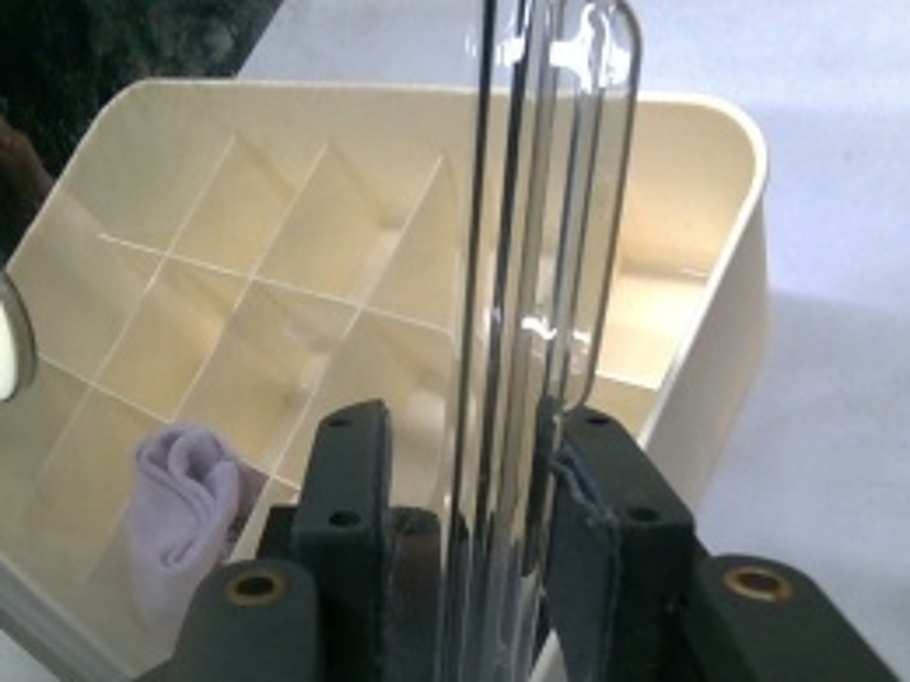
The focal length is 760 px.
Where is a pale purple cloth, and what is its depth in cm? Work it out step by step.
Pixel: (194, 491)
Endpoints: (133, 602), (216, 436)
Apparent size = √((216 − 133)² + (602 − 436)²) = 186 px
Actual size ≈ 6.0 cm
Depth = focal length × actual size / apparent size = 760 × 6.0 / 186 = 24.5 cm
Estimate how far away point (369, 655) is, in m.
0.08
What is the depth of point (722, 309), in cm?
17.6
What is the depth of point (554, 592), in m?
0.09
